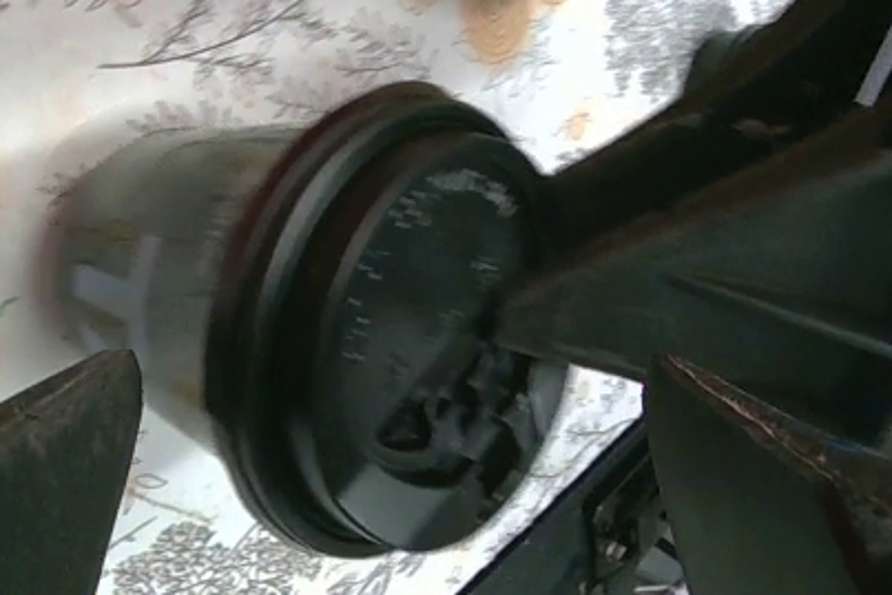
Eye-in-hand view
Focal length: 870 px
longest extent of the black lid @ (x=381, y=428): 0.081 metres
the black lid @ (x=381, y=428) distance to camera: 0.151 metres
